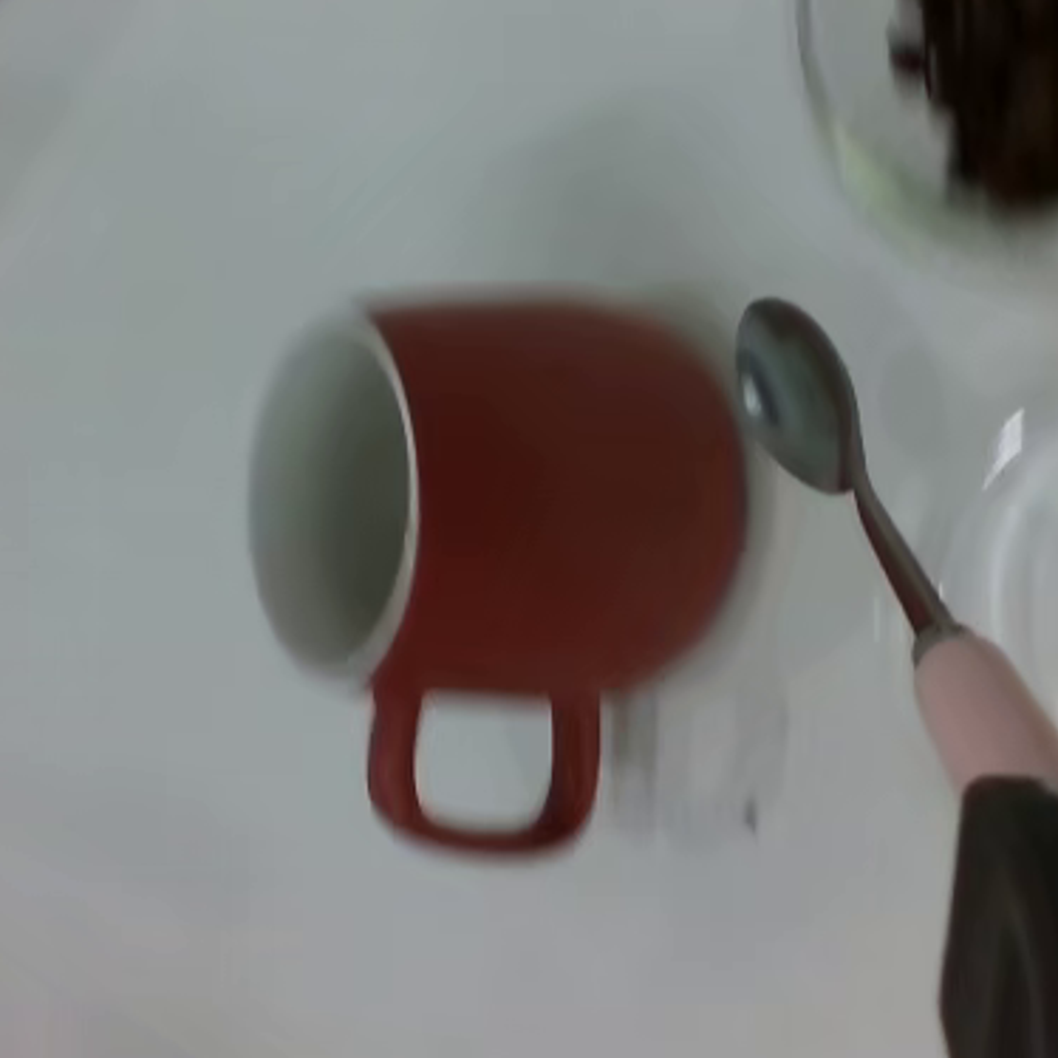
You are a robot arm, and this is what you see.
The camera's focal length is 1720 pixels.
- What would you say the width of the red cup at pixel 499,487 is? (Unit: millimetres)
- 106 millimeters
